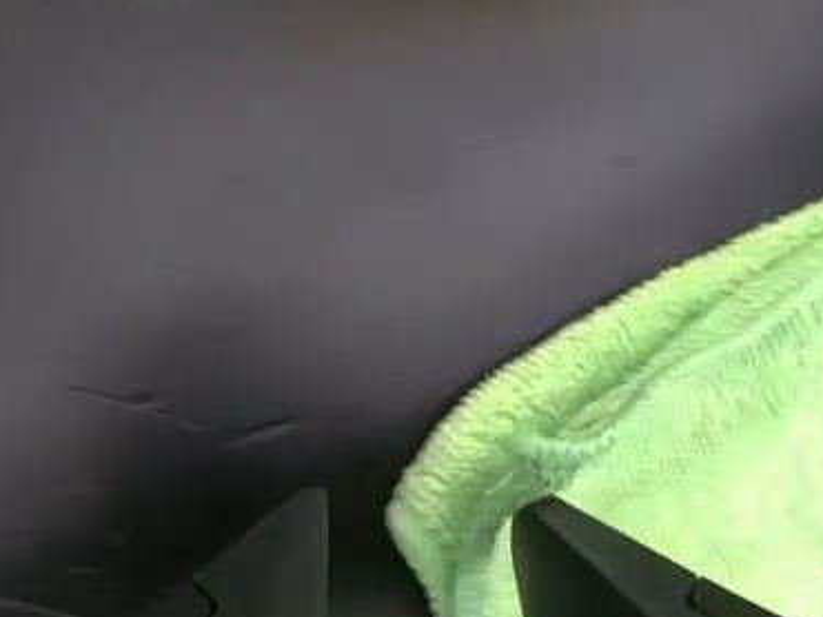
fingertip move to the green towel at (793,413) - 7.7 centimeters to the right / 0.4 centimeters up / 3.8 centimeters forward.
